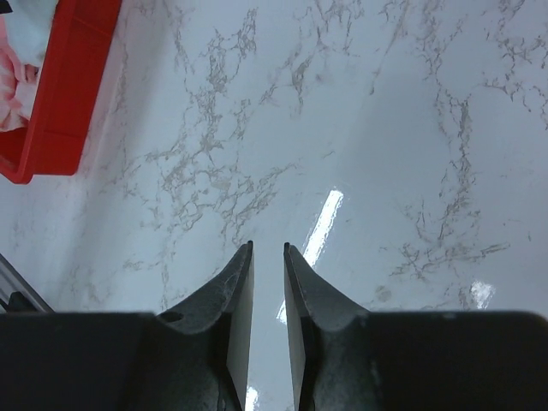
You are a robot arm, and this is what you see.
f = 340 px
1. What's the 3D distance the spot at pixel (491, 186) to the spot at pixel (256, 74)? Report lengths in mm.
~236 mm
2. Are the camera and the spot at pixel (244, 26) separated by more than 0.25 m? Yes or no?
yes
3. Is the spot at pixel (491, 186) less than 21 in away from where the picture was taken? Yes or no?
yes
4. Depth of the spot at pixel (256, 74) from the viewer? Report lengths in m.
~0.343 m
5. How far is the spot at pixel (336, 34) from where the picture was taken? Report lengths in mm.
~303 mm
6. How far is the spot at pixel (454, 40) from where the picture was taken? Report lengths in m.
~0.257 m
